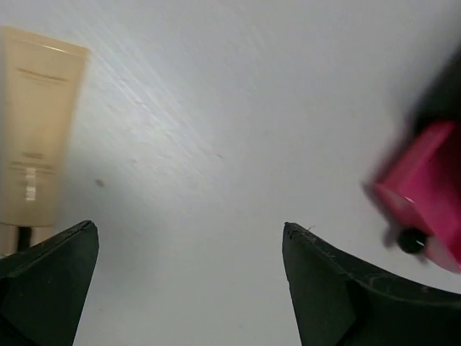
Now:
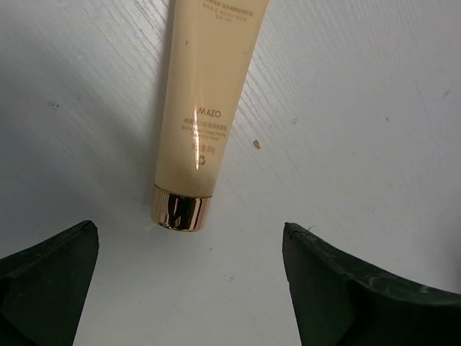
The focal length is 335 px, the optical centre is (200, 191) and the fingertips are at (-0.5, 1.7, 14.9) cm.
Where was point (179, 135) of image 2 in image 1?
[7, 175]
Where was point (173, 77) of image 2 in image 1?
out of view
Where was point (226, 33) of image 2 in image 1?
[43, 95]
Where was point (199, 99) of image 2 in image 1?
[22, 146]
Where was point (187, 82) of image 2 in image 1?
[9, 133]
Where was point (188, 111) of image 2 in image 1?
[13, 156]
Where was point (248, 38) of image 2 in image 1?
[66, 98]
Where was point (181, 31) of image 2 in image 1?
[4, 96]
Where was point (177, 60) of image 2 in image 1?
[3, 118]
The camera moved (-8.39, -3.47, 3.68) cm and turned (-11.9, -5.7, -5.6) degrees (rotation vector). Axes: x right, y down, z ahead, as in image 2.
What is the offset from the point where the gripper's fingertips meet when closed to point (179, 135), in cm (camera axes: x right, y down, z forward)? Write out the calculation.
Match in image 1: (7, 175)
Lens distortion: small
Without the rotation = (7, 175) rotated by (11.9, 5.7, 5.6) degrees = (49, 89)
Disparity in x = 49 − 179 = -130 px
Pixels from centre = 49 − 200 = -151 px
Depth = (focal length × move right − pixels from centre × move ahead) ÷ disparity = (335 × (-8.39) − (-151) × 3.68) ÷ (-130) = (-2810.65 − (-555.68)) ÷ (-130) = -2254.97 ÷ (-130) = 17.3 cm
Right of the camera = (x − centre x) × depth ÷ focal length = (179 − 200) × 17.3 ÷ 335 = -1.1 cm
Down from the camera = (y − centre y) × depth ÷ focal length = (135 − 191) × 17.3 ÷ 335 = -2.9 cm
Offset = (right, down, depth) − fingertips = (-1.1, -2.9, 17.3) − (-0.5, 1.7, 14.9) = (-0.6, -4.6, 2.4) cm
If I closed now, would that point be between the fingertips? no
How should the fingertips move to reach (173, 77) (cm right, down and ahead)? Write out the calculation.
Match in image 1: out of view, so can't triangulate
Depth ≈ 16.7 cm
Right of the camera = (x − centre x) × depth ÷ focal length = (173 − 200) × 16.7 ÷ 335 = -1.3 cm
Down from the camera = (y − centre y) × depth ÷ focal length = (77 − 191) × 16.7 ÷ 335 = -5.7 cm
Offset = (right, down, depth) − fingertips = (-1.3, -5.7, 16.7) − (-0.5, 1.7, 14.9) = (-0.8, -7.4, 1.8) cm
If I closed now, would that point be between the fingertips? no
